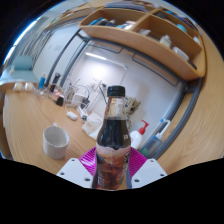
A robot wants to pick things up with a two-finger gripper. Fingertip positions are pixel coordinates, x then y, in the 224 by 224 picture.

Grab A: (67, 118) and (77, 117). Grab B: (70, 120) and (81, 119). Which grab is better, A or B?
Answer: A

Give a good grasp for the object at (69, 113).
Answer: [[66, 117], [77, 117]]

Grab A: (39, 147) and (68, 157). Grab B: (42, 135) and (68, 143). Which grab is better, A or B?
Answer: B

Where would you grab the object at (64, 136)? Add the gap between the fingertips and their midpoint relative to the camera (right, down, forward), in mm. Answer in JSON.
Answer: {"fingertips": [[42, 137], [68, 145]], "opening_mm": 90, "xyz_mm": [-169, 90, 203]}

